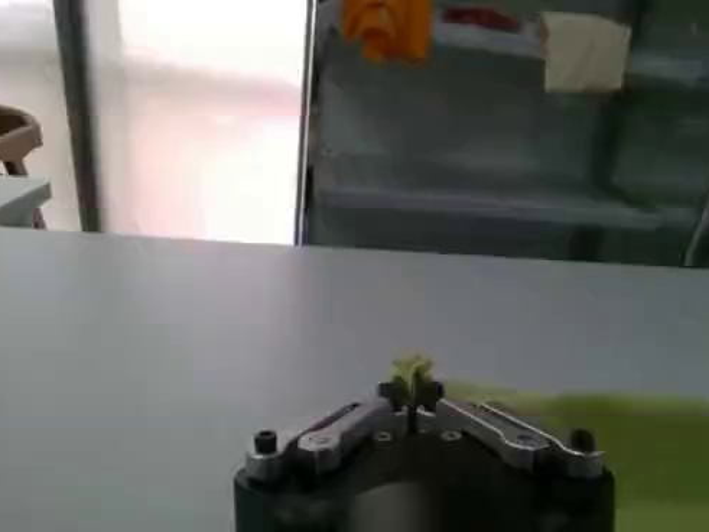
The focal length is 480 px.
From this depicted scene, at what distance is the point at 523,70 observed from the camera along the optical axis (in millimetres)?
1373

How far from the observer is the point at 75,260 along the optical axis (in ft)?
1.48

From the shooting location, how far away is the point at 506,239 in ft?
5.06

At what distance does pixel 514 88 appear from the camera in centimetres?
139.7

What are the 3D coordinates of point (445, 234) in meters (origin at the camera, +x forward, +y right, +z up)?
(1.514, 0.292, 0.099)

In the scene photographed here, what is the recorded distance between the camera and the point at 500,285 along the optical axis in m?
0.50

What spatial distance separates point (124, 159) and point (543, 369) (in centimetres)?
159.5

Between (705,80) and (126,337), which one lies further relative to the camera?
(705,80)

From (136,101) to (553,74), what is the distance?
1.24 metres

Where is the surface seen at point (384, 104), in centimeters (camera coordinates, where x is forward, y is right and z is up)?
(138.1, 9.0, 46.5)

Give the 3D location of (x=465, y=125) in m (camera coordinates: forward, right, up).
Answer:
(1.425, 0.337, 0.424)

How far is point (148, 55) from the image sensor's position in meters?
1.49

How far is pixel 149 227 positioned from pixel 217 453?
5.222 feet

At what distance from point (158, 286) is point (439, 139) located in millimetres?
1172

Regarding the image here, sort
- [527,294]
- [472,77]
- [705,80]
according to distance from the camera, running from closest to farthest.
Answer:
[527,294], [705,80], [472,77]

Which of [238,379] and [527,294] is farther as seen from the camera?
[527,294]

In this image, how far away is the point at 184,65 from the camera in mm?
1506

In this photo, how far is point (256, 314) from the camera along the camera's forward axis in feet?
1.29

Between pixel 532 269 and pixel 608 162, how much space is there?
1.11 m

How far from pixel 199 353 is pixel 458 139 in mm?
1266

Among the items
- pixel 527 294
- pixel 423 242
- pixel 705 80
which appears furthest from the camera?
pixel 423 242

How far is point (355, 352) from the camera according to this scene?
35.5cm
